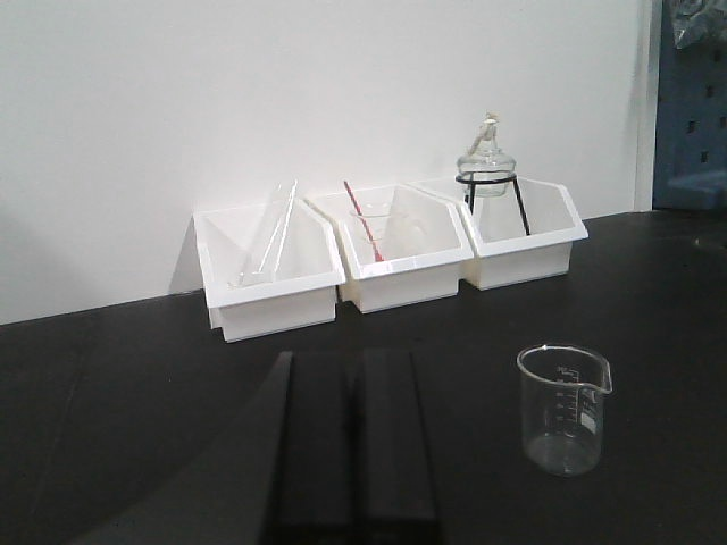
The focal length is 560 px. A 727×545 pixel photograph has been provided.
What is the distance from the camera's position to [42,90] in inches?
27.29

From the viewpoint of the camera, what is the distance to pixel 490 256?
669 mm

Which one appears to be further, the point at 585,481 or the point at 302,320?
the point at 302,320

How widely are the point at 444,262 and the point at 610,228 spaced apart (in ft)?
1.321

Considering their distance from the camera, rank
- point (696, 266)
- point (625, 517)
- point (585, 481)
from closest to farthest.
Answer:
1. point (625, 517)
2. point (585, 481)
3. point (696, 266)

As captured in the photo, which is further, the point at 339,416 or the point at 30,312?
the point at 30,312

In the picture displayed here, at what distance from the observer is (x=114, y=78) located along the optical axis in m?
0.713

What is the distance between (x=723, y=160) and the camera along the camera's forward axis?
1001 mm

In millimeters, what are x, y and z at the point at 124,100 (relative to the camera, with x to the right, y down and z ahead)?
(-289, -188, 722)

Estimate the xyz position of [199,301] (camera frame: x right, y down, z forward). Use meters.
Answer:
(-0.203, 0.074, 0.756)

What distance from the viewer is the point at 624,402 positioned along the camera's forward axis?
0.450 meters

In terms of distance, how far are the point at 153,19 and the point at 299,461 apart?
2.429 feet

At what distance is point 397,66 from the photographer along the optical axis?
32.12 inches

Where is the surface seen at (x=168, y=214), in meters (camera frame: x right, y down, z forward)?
(-0.249, -0.045, 0.771)

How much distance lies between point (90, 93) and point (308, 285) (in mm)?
379

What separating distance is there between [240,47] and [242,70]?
3.0 centimetres

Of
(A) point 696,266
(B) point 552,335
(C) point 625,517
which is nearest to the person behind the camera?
(C) point 625,517

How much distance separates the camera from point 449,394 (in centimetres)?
48.5

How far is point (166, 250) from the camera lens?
0.782m

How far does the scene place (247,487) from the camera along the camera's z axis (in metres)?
0.073

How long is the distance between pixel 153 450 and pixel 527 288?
1.524 ft

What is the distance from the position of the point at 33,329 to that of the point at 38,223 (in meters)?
0.136
